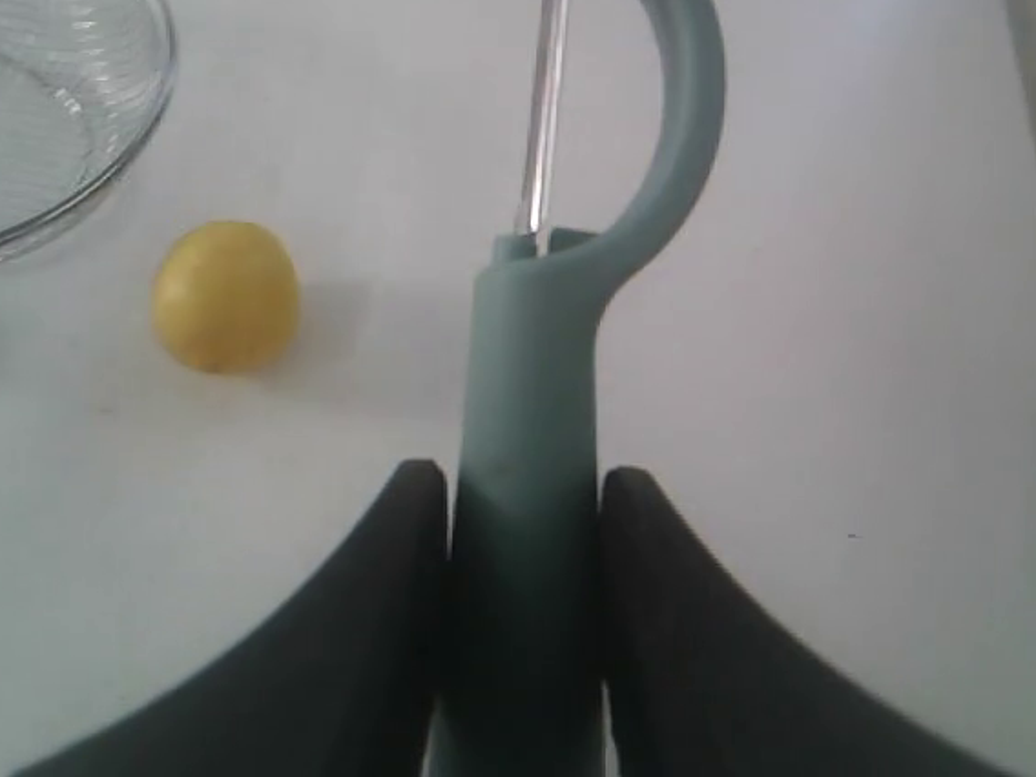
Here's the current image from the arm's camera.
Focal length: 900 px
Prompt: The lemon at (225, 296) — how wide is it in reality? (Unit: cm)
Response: 5.6 cm.

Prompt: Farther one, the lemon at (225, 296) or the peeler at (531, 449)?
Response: The lemon.

